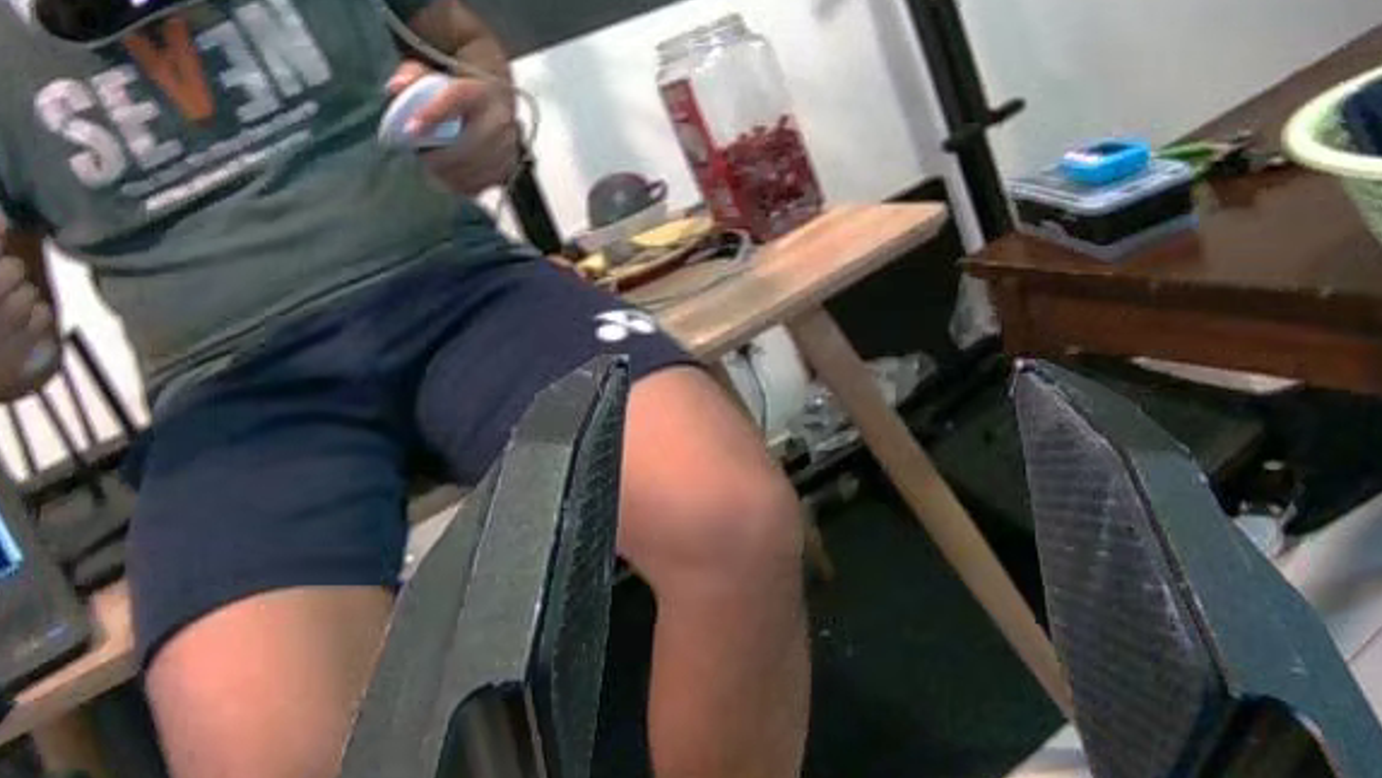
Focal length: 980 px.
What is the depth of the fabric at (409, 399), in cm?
64.4
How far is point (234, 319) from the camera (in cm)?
74.1
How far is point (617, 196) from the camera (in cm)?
124.1
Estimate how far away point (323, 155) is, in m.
0.77
